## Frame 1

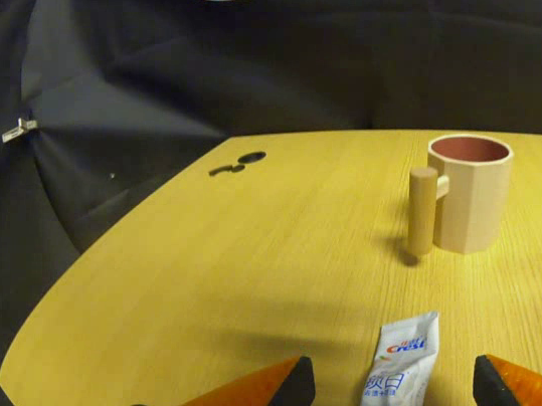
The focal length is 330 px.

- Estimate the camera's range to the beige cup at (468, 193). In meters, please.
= 0.219
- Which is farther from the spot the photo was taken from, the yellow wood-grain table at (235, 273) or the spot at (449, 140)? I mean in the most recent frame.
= yellow wood-grain table at (235, 273)
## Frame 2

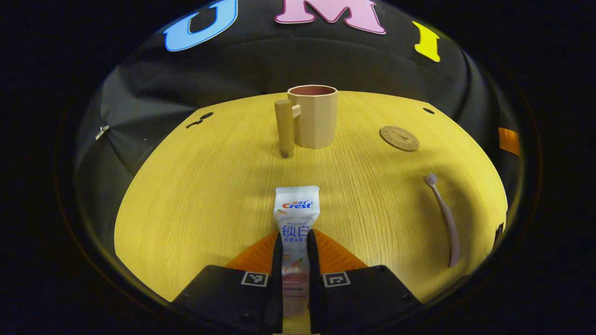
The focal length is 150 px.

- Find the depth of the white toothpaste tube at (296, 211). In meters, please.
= 0.149
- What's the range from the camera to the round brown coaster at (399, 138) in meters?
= 0.251
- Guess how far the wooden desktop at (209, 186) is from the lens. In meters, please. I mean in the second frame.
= 0.201
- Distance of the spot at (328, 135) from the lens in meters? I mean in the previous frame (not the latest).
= 0.601
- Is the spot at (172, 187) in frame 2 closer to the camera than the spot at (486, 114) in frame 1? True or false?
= True
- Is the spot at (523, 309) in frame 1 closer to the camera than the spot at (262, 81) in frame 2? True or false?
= True
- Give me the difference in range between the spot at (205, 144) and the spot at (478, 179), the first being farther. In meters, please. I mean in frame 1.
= 0.518
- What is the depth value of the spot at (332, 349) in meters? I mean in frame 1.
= 0.200
